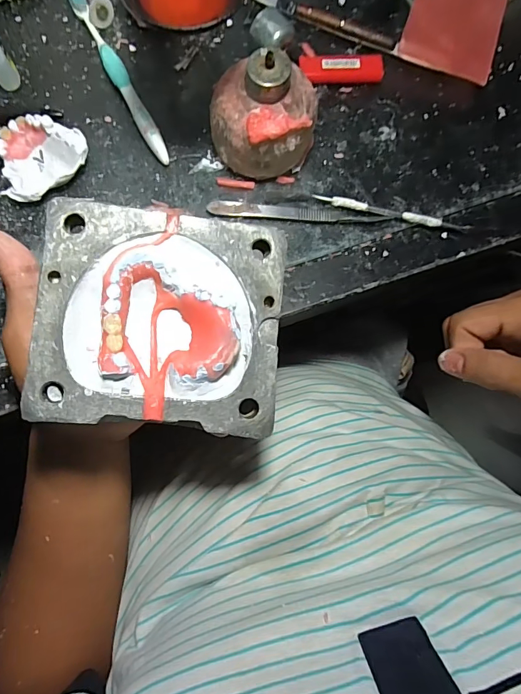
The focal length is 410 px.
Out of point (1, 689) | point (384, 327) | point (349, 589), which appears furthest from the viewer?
point (384, 327)

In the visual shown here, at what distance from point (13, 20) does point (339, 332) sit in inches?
16.47

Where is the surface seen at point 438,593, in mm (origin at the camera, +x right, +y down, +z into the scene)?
(87, 122, 212)

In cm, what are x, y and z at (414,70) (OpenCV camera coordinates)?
(12.5, -22.9, 35.3)

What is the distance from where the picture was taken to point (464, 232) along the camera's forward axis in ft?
1.076

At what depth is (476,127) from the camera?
13.72 inches

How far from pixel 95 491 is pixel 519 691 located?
23.2 centimetres

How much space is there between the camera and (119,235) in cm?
21.1

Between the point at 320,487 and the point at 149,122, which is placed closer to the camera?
the point at 320,487

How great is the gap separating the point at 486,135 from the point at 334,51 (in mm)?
142

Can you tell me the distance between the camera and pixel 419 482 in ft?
0.959

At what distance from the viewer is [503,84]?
355mm

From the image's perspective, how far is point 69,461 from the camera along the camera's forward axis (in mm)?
248

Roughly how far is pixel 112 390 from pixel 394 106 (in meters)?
0.318

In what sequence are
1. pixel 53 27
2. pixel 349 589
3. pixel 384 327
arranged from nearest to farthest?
pixel 349 589
pixel 53 27
pixel 384 327

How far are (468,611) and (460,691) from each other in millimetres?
36

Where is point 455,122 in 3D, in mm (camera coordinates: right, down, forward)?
(155, -182, 349)

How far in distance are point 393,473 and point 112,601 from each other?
0.228 m

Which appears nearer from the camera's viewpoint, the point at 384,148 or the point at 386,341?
the point at 384,148

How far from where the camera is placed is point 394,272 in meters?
0.322

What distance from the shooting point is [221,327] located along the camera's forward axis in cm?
21.8

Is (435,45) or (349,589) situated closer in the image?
(349,589)

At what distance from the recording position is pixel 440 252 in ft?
1.074
